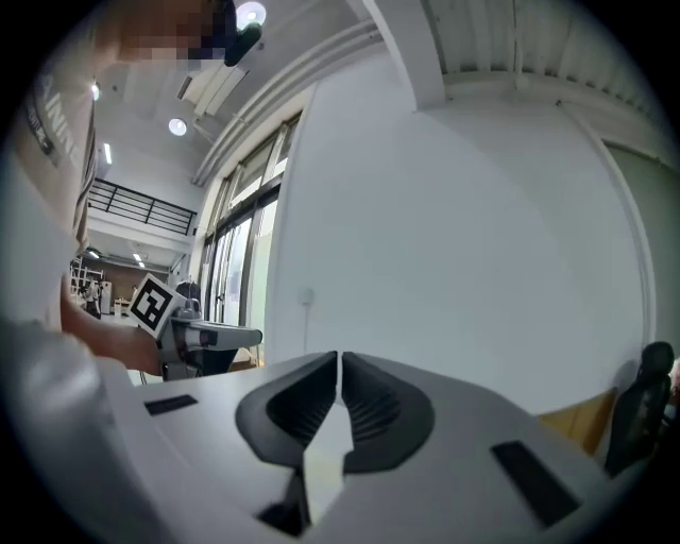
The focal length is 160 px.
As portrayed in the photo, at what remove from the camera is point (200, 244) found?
9.927 ft

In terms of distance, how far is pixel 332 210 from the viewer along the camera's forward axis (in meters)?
0.905

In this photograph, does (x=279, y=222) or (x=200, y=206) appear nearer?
(x=279, y=222)

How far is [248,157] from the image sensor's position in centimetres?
303.2

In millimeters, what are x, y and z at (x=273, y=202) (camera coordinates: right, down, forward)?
(-903, -941, 1925)

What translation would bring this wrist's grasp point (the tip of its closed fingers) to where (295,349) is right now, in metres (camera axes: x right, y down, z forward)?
(-0.261, 0.388, 0.758)

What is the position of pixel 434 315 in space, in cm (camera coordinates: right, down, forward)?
(35.2, 15.9, 55.4)

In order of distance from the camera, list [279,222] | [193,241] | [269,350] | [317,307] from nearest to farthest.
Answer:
[317,307] → [269,350] → [279,222] → [193,241]

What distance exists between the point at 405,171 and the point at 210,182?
5223 millimetres

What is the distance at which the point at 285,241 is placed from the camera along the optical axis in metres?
1.069

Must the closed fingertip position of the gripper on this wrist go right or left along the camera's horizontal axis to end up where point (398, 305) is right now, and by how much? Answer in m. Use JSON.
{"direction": "right", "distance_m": 0.242}

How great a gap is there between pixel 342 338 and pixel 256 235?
181.2 centimetres

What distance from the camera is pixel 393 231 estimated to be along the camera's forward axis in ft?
2.291

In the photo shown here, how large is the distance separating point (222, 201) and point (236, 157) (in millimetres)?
1130

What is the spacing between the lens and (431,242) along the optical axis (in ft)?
1.985

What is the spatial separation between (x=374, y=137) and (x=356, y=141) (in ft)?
0.437

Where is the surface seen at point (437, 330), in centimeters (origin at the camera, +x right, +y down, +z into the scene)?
(36.0, 21.8, 53.5)

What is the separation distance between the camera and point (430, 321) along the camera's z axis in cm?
55.5

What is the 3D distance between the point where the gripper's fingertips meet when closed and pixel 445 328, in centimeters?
59.4

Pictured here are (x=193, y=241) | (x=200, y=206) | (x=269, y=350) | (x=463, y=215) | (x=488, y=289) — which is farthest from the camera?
(x=200, y=206)

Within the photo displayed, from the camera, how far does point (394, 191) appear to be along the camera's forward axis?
0.725m

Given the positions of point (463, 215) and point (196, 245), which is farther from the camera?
point (196, 245)

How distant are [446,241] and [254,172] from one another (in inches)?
134.21

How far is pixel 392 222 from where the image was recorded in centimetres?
70.7

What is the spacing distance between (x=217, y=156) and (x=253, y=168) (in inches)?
66.89

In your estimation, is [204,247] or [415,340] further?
[204,247]

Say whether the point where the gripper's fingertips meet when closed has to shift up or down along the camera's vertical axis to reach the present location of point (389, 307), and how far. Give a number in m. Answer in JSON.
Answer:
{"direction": "down", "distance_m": 0.091}
